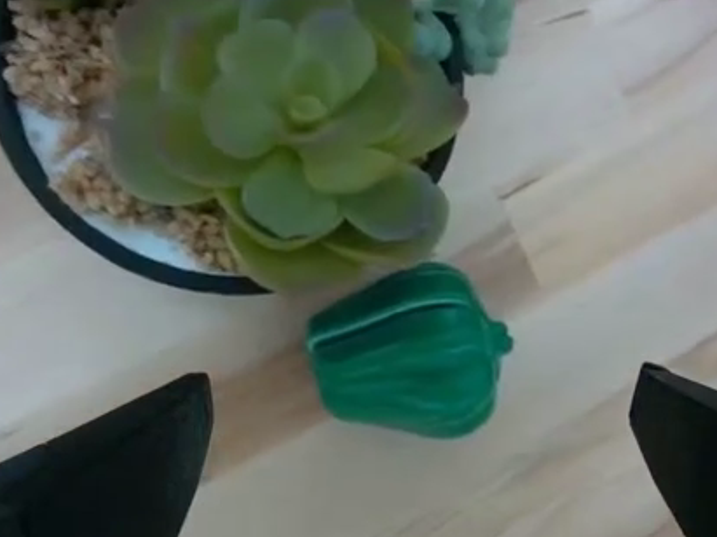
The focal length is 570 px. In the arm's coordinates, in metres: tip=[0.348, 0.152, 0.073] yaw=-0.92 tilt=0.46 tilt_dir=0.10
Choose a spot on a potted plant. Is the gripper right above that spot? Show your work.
Potted plant: at (276, 136)
Where the gripper would land: (362, 373)
Error right in the image ~ -0.028 m
Error up in the image ~ 0.048 m
Image right, in the arm's axes = (cos(yaw), sin(yaw)) = (cos(-0.92), sin(-0.92)) = (0.606, -0.796)
Image up, in the arm's axes = (-sin(yaw), cos(yaw)) = (0.796, 0.606)
Move = error right * image right + error up * image up = -0.028 * (0.606, -0.796) + 0.048 * (0.796, 0.606) = (0.021, 0.051) m
Goal = tip + move = (0.348, 0.152) + (0.021, 0.051) = (0.369, 0.203) m
Length of the move = sqrt(0.021**2 + 0.051**2) = 0.055 m
Lined up (within 0.02 m)? 0.055 >= 0.02, so no
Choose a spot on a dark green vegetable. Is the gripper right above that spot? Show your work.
Dark green vegetable: at (409, 347)
Where the gripper would land: (362, 373)
Error right in the image ~ 0.010 m
Error up in the image ~ 0.007 m
Image right, in the arm's axes = (cos(yaw), sin(yaw)) = (cos(-0.92), sin(-0.92)) = (0.606, -0.796)
Image up, in the arm's axes = (-sin(yaw), cos(yaw)) = (0.796, 0.606)
Move = error right * image right + error up * image up = 0.010 * (0.606, -0.796) + 0.007 * (0.796, 0.606) = (0.012, -0.004) m
Goal = tip + move = (0.348, 0.152) + (0.012, -0.004) = (0.360, 0.148) m
Length of the move = sqrt(0.012**2 + (-0.004)**2) = 0.013 m
Lined up (within 0.02 m)? 0.013 < 0.02, so yes
